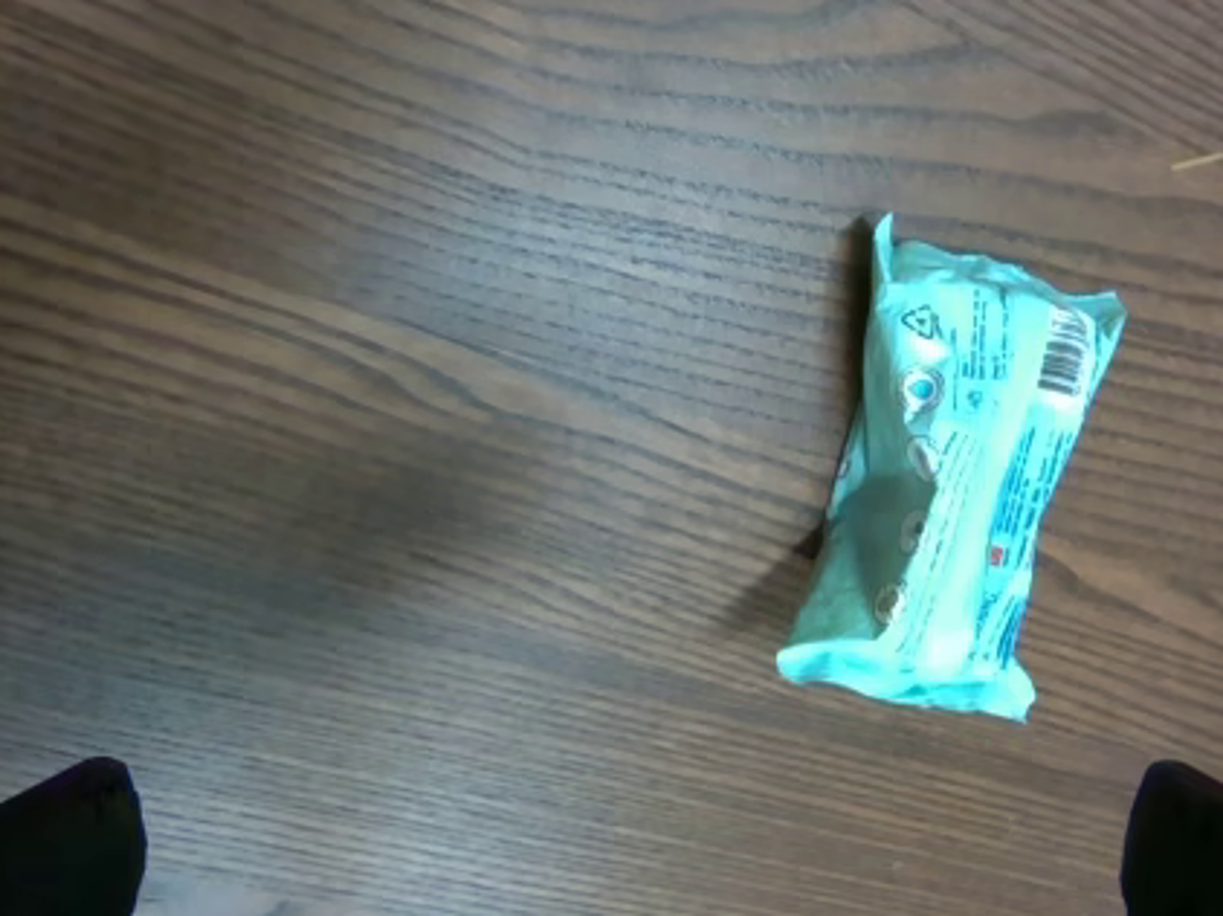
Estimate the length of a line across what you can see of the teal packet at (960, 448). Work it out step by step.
True span: about 12.2 cm
Endpoints: (902, 703), (1002, 265)
Span in pixels = sqrt((1002 - 902)^2 + (703 - 265)^2) = 449 px
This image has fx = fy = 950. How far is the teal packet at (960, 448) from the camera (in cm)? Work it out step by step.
Distance from the camera = focal length * true span / span in pixels = 950 * 12.2 / 449 = 25.8 cm
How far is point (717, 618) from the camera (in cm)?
27.2
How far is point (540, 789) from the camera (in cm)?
27.1
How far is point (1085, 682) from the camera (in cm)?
30.8
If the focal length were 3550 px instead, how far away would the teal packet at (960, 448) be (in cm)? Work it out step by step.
Distance from the camera = focal length * true span / span in pixels = 3550 * 12.2 / 449 = 96.5 cm
